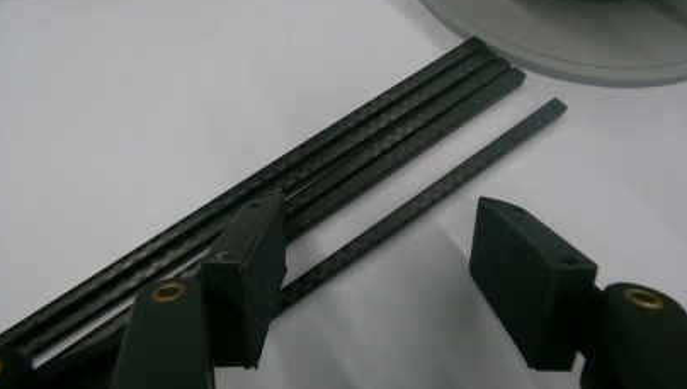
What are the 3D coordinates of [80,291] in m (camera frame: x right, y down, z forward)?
(-0.072, 0.027, 0.100)

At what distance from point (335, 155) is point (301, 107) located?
1.02 inches

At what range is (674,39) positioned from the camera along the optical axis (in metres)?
0.15

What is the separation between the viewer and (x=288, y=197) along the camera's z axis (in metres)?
0.12

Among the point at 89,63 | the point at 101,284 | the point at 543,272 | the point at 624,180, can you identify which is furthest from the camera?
the point at 89,63

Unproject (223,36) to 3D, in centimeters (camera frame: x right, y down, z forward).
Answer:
(-4.9, -6.5, 15.0)

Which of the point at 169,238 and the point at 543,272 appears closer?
the point at 543,272

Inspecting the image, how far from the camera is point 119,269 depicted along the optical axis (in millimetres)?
103

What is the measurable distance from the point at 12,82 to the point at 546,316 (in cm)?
18.8

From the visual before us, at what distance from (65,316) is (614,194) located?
0.553 feet

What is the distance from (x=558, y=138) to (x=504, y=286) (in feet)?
0.25

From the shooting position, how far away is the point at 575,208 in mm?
117

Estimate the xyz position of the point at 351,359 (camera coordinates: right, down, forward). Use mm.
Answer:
(2, 44, 97)

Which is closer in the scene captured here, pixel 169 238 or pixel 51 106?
pixel 169 238

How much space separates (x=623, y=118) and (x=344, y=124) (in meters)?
0.10

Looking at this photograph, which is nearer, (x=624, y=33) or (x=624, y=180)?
(x=624, y=180)

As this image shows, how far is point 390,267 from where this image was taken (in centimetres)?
10.8

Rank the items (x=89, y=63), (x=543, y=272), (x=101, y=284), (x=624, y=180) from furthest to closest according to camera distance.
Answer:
(x=89, y=63), (x=624, y=180), (x=101, y=284), (x=543, y=272)

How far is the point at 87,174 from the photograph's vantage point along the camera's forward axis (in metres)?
0.12

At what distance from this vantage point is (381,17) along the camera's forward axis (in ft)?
0.51

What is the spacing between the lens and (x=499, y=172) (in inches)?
4.84

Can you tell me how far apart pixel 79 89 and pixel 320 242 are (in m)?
0.11

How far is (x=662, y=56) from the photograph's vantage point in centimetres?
14.2
